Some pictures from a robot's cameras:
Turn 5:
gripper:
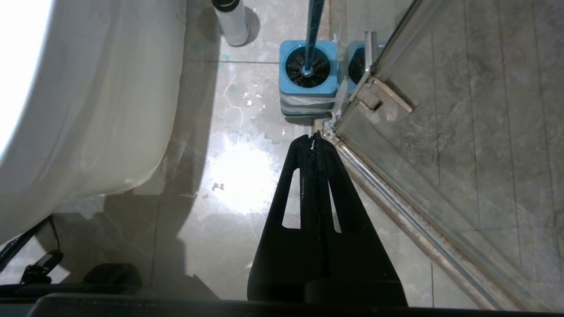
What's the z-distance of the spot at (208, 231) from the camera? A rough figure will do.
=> Approx. 0.59 m.
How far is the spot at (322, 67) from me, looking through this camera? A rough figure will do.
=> Approx. 0.49 m.
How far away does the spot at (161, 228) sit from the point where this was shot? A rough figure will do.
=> Approx. 0.59 m.
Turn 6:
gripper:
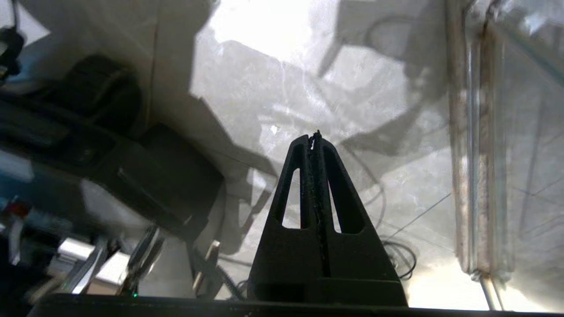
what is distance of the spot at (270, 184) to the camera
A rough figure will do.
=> Approx. 0.58 m.
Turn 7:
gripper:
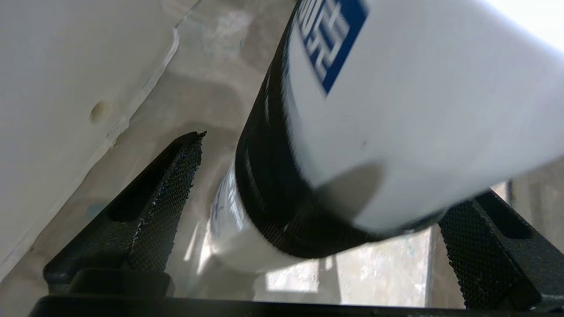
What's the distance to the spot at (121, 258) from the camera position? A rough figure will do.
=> Approx. 0.07 m.
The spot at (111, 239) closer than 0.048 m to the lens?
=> No.
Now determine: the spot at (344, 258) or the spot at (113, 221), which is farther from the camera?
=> The spot at (344, 258).
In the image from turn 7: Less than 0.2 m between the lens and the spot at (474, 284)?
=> Yes.
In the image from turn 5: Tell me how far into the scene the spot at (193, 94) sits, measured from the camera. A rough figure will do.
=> Approx. 0.65 m.
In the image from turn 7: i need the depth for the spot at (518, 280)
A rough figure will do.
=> Approx. 0.07 m.
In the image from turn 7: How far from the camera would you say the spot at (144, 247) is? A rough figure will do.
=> Approx. 0.07 m.
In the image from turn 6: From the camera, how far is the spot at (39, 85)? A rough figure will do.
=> Approx. 0.37 m.
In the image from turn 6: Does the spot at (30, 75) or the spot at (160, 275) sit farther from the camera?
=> The spot at (30, 75).
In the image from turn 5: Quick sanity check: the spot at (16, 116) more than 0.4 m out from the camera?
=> No.
